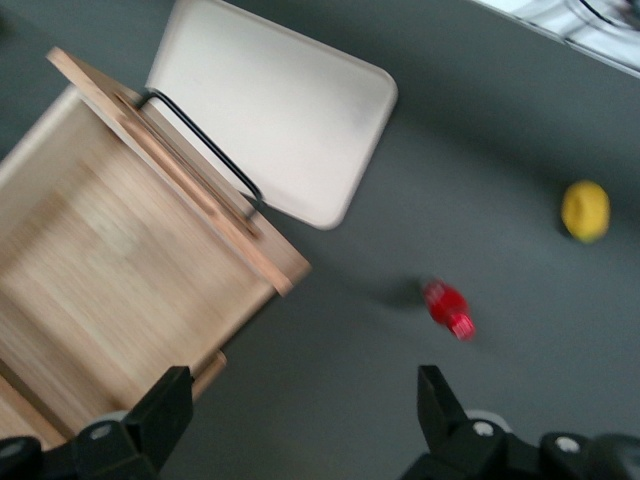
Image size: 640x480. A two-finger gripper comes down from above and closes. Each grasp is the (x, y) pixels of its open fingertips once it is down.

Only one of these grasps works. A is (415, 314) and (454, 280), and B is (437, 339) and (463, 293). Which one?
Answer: B

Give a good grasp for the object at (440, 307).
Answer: [[432, 333], [472, 300]]

